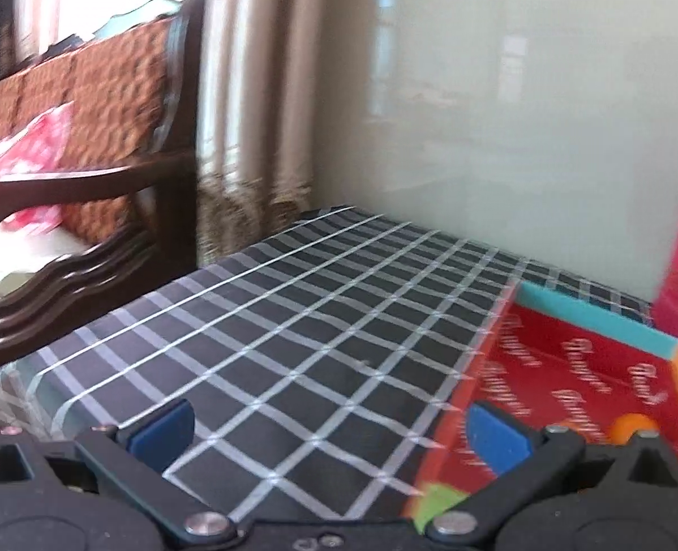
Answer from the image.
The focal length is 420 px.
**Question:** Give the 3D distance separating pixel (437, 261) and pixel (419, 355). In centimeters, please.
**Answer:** 20 cm

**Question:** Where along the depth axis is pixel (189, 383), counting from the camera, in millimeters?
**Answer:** 262 mm

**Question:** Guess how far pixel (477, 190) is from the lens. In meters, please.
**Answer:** 0.58 m

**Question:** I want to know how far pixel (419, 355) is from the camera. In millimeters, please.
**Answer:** 318 mm

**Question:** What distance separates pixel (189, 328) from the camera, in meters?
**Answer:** 0.32 m

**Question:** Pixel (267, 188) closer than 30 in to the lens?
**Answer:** yep

